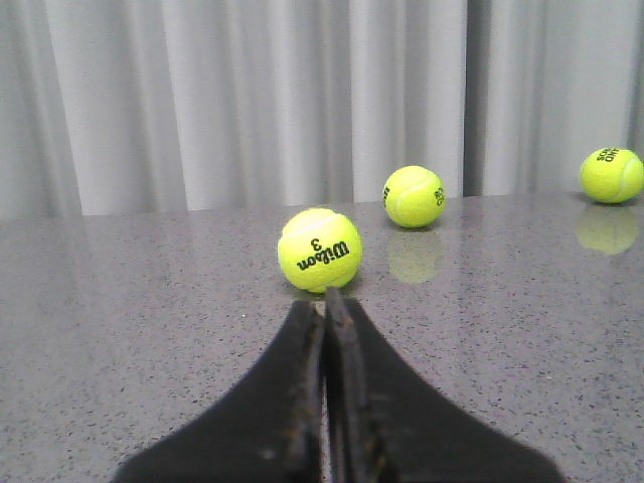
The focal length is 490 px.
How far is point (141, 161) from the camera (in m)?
0.689
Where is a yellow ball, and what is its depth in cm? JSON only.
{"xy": [320, 242], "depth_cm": 37.2}
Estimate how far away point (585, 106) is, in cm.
65.0
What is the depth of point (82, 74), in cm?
62.9
